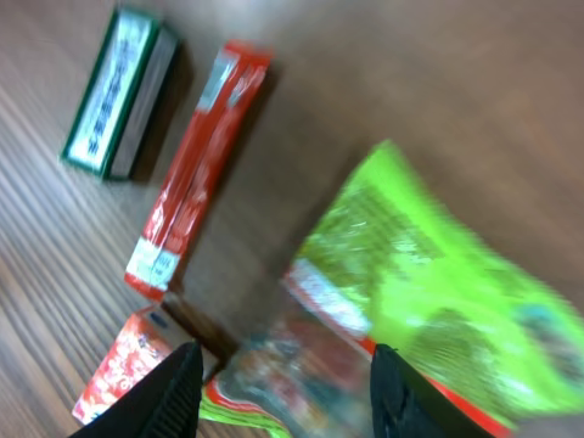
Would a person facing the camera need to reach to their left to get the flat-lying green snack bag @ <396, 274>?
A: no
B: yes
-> B
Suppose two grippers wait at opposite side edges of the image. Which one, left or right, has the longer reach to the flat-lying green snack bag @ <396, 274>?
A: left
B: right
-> A
